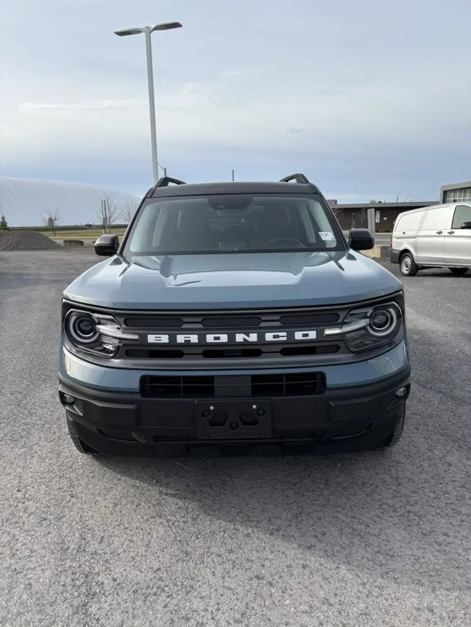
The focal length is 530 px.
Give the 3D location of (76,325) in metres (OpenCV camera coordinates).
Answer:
(-0.84, 0.06, 2.80)

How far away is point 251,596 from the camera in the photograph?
2.22m

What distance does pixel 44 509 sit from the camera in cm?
287

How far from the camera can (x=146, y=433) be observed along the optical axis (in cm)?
260

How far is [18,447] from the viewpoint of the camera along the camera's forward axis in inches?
142

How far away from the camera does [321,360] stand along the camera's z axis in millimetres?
2570

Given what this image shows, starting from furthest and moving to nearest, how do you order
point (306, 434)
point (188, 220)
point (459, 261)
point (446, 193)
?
1. point (446, 193)
2. point (459, 261)
3. point (188, 220)
4. point (306, 434)

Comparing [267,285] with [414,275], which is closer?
[267,285]

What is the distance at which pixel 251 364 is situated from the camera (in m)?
2.54

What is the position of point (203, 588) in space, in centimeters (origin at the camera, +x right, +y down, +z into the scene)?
(-14, 118, 227)

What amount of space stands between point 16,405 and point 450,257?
1151 centimetres

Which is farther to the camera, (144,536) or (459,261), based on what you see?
(459,261)

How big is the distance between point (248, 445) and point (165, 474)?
82 centimetres

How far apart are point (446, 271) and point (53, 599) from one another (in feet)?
50.1

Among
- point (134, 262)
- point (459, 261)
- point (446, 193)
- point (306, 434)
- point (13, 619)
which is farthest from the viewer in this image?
point (446, 193)

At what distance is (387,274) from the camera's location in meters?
3.08

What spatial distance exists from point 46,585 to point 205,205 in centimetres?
296

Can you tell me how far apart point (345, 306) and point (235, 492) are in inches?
49.7

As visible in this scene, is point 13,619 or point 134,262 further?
point 134,262

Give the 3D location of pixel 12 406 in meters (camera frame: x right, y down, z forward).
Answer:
(-1.84, 0.77, 4.38)

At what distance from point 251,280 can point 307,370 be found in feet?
1.88

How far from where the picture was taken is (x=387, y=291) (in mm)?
2764

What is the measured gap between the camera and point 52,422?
405 cm
